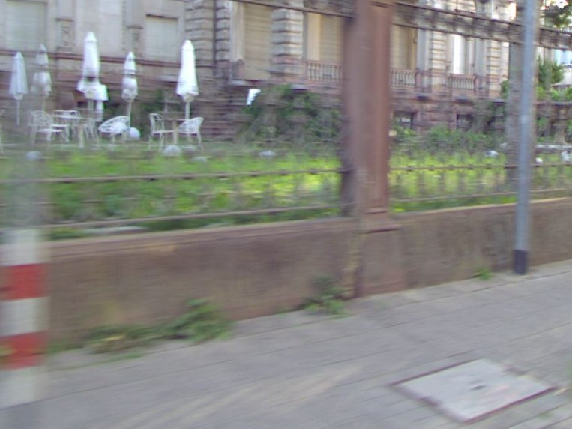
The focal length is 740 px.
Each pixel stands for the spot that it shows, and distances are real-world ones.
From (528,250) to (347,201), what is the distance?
1.92 meters

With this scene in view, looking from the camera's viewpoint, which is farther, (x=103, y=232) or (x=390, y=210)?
(x=390, y=210)

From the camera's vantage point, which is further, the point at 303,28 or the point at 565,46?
the point at 565,46

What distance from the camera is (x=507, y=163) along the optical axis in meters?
6.87

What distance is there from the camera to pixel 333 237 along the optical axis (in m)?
5.44

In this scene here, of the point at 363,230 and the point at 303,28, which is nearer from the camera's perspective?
the point at 303,28

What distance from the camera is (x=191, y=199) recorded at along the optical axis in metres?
6.14

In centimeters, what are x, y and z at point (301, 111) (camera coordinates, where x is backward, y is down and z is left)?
(-532, -72, -12)

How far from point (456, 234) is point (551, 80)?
10.9 ft

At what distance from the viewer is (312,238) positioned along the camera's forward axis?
533 centimetres

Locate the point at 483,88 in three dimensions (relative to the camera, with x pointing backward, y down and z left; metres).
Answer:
(-6.65, -1.10, -1.82)

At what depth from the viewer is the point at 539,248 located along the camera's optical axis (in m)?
6.97

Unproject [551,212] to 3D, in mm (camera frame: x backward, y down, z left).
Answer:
(-7108, -14, -2587)

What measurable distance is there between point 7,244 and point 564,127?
551cm

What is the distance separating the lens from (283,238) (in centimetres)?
515

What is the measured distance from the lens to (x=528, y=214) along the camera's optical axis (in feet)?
21.4

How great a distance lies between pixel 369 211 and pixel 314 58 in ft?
78.7

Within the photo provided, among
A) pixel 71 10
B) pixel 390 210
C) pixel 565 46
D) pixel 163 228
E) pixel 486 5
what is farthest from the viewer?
pixel 71 10

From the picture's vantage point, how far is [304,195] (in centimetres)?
646

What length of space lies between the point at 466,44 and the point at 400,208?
5.02 feet

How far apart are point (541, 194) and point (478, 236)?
2013mm

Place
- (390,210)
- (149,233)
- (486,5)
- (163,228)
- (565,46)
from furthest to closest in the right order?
(565,46), (486,5), (390,210), (163,228), (149,233)

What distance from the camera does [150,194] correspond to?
257 inches
